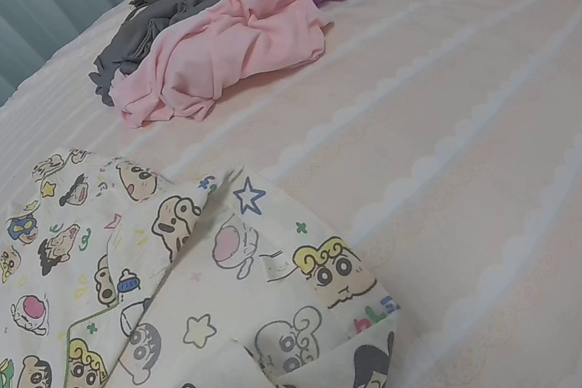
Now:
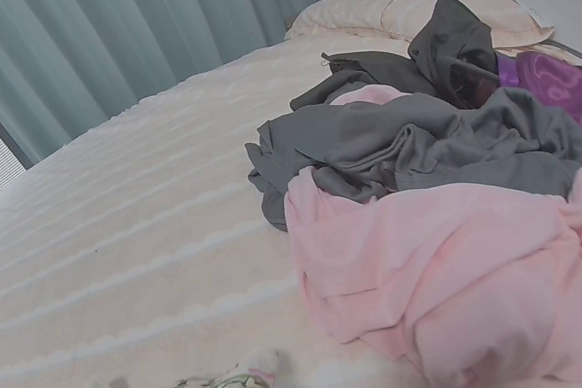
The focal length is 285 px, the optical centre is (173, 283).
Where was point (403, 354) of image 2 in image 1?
[172, 114]
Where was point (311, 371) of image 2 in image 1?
[131, 144]
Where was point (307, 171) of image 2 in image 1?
[118, 69]
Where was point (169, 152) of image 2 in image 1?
[46, 106]
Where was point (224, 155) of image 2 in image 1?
[82, 88]
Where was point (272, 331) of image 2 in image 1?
[112, 143]
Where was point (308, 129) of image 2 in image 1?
[114, 47]
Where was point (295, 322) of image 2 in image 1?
[122, 134]
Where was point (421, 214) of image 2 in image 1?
[151, 52]
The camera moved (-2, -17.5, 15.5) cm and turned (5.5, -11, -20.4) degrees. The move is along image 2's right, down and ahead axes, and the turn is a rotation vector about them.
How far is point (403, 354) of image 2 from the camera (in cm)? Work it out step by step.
Same point in image 1: (172, 114)
Lens distortion: too large to triangulate
Depth ≈ 13.2 cm
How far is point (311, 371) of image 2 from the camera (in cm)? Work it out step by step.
Same point in image 1: (131, 144)
Lens distortion: too large to triangulate
Depth ≈ 15.7 cm
